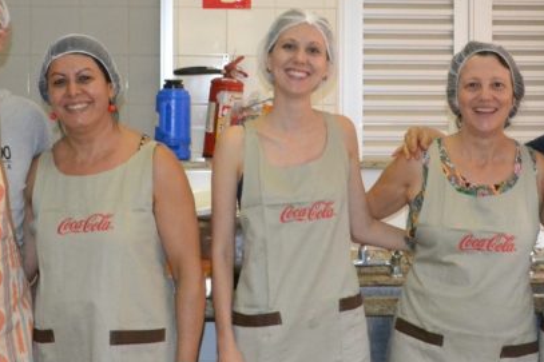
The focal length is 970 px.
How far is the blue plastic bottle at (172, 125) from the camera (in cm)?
429.3
